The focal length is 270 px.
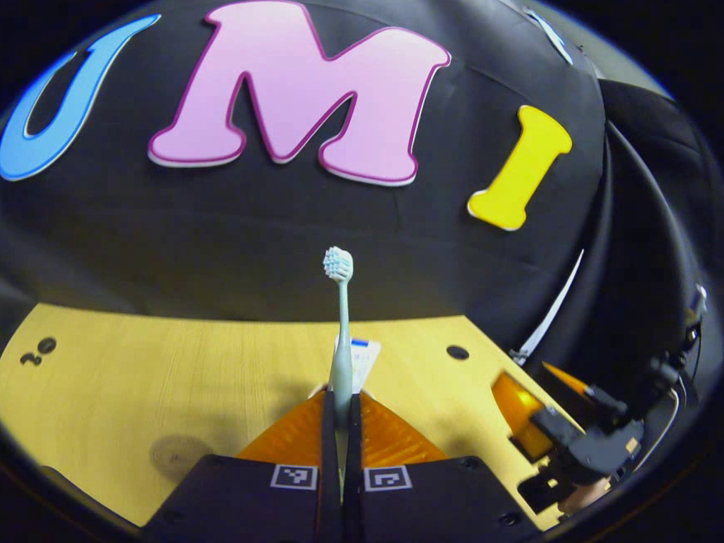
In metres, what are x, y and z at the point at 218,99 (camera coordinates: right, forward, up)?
(-0.161, 0.212, 0.230)

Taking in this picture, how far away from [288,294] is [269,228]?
0.147 metres

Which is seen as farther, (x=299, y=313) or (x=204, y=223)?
(x=299, y=313)

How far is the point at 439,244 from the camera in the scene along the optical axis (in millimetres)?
485

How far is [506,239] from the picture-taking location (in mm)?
528

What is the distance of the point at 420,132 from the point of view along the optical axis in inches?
13.24

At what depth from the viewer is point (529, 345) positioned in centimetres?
70.2

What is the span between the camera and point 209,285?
377mm

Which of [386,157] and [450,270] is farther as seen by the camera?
[450,270]

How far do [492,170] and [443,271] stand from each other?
253 mm

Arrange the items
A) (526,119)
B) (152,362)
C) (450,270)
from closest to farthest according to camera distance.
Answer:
(152,362)
(526,119)
(450,270)

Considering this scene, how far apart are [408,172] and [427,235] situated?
0.461 ft

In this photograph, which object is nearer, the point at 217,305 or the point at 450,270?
the point at 217,305

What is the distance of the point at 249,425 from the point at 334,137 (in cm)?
44.0

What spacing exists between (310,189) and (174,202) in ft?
0.615

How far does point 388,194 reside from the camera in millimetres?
385

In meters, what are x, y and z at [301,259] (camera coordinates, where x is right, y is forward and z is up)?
(-0.094, 0.407, 0.022)

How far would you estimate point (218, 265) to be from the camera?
1.176ft

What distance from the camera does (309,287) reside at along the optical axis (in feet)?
1.471

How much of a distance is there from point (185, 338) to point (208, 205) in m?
0.268

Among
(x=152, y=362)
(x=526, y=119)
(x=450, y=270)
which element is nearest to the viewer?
(x=152, y=362)

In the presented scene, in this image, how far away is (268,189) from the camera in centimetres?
31.7

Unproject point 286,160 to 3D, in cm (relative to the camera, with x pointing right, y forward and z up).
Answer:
(-9.3, 29.8, 16.1)
